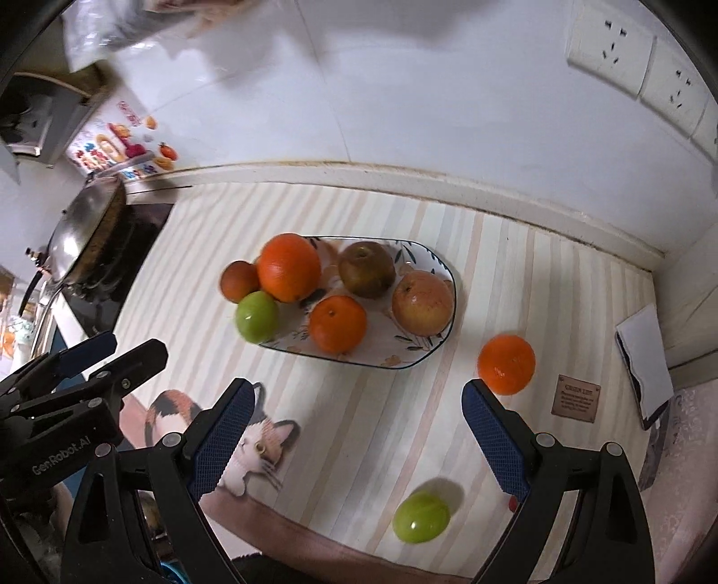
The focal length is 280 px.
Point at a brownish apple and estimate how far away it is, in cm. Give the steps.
Location: (422, 303)
Opposite edges: (395, 290), (451, 318)
Size in the image = √((451 − 395)² + (318 − 290)²) = 63 px
Actual size ≈ 6.4 cm
Distance = focal length × actual size / size in the image = 280 × 6.4 / 63 = 28.4 cm
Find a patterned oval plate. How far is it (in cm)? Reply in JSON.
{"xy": [387, 345], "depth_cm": 31.5}
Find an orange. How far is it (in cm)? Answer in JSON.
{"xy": [507, 360], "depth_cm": 24.6}
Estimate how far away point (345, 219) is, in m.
0.41
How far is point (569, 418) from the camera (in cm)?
24.3
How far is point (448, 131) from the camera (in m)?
0.28
